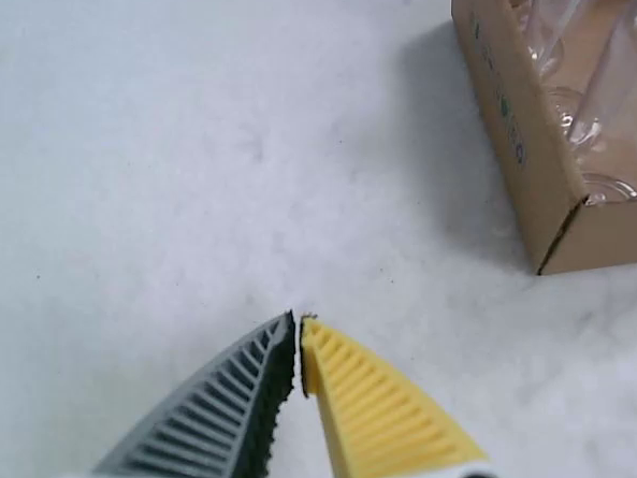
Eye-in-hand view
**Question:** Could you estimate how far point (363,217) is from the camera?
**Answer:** 22.0 cm

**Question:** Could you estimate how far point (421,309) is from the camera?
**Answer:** 19.2 cm

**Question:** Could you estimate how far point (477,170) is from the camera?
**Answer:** 22.1 cm

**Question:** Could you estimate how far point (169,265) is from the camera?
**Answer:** 22.8 cm

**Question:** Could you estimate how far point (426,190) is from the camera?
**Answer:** 22.0 cm

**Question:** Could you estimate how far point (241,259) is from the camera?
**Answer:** 22.2 cm

